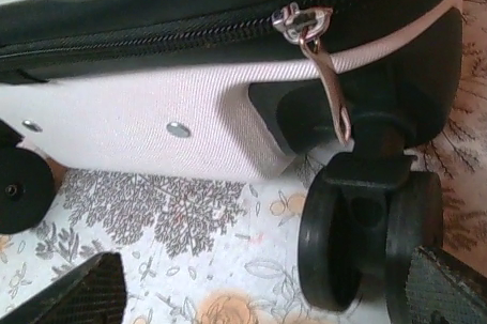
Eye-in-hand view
Input: Pick the item nearer the photo's left edge: the black zipper at (229, 28) or the silver zipper slider at (303, 28)?
Output: the black zipper
Input: If I crop a thin strip at a time from the left side, which of the black zipper at (229, 28) or the silver zipper slider at (303, 28) stays in the picture longer?
Output: the silver zipper slider
